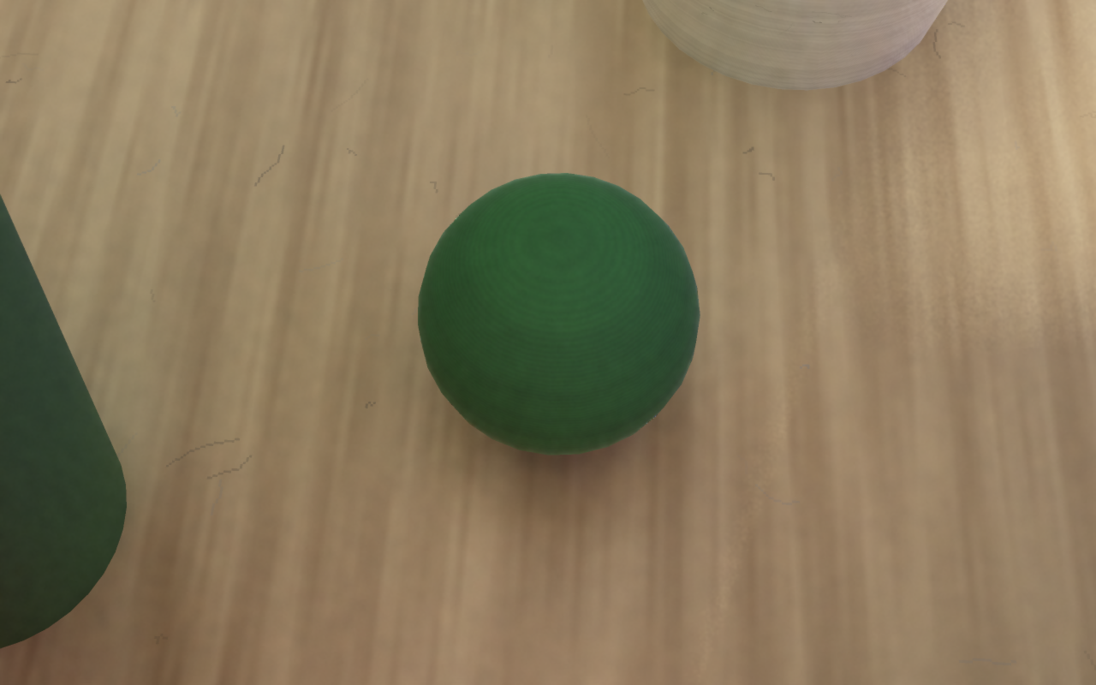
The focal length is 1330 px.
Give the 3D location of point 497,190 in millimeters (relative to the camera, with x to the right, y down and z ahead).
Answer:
(-8, -25, 219)

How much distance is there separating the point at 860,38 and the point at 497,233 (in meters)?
0.098

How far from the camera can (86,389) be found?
21.3 centimetres

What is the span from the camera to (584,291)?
8.00 inches

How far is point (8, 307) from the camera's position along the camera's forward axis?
6.57 inches

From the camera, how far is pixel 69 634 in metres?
0.224

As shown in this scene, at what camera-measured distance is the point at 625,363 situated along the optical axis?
20.6cm

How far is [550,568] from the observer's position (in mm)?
230

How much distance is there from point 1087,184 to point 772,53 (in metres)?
0.069

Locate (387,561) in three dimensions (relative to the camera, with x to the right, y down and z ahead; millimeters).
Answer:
(-28, 38, 231)

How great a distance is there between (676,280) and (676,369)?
15 millimetres

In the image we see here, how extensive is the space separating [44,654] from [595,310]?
0.109 meters

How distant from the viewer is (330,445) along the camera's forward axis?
24.1cm

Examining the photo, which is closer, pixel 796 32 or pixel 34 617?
pixel 34 617

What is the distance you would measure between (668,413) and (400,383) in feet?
0.163

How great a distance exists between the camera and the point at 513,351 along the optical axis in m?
0.205

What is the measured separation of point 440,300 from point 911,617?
3.77 inches

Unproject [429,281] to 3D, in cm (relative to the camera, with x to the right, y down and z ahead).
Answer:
(-1.9, -1.0, 21.7)

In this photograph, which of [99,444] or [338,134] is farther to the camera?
[338,134]

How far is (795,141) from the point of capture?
10.76 inches

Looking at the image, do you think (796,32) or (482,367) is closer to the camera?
(482,367)
